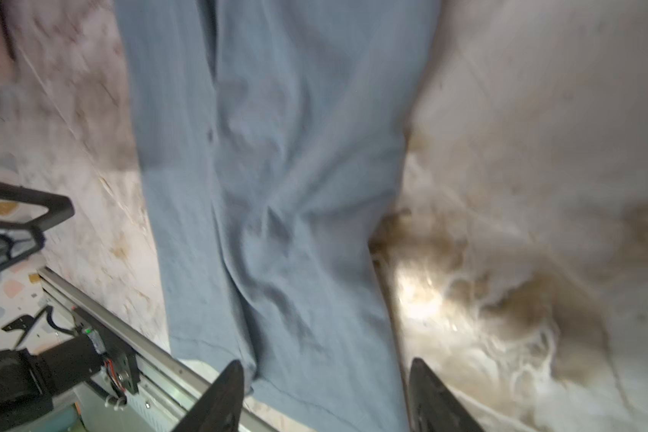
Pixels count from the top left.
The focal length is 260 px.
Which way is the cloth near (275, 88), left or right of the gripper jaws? Left.
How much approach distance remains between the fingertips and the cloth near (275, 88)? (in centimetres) Approx. 9.1 cm.
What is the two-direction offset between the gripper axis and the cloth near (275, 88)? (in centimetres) 2.6 cm left, 8.8 cm up.
